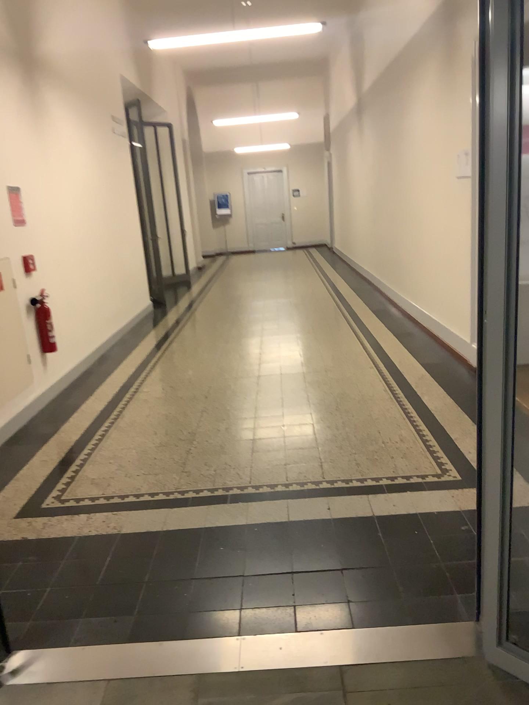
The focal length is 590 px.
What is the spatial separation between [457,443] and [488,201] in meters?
2.23

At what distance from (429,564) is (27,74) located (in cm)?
469

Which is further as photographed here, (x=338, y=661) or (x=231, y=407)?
(x=231, y=407)

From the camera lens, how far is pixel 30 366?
4.61m

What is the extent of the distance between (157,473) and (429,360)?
2.65 metres

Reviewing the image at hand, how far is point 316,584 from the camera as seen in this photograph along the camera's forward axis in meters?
2.31

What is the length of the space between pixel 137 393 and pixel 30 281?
49.0 inches

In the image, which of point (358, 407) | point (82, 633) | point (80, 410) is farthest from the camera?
point (80, 410)

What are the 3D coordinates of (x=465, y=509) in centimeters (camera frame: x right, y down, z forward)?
(95, 77, 274)

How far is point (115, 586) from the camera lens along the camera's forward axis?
2395mm

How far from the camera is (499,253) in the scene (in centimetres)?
158

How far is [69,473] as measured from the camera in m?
3.48

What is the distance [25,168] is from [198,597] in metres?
3.79

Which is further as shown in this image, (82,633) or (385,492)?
(385,492)

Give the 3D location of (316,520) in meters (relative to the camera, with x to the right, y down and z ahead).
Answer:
(0.25, 0.84, 2.79)

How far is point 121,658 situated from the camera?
78.2 inches

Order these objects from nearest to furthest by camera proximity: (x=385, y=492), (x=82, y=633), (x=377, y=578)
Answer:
(x=82, y=633), (x=377, y=578), (x=385, y=492)

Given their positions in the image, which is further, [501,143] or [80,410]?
[80,410]

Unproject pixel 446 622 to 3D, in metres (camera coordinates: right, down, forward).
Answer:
(0.63, 0.96, 2.02)

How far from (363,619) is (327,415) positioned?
6.80 feet

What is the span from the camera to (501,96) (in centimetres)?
146

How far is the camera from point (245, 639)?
2016mm

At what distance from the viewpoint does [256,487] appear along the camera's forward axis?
3.13 meters
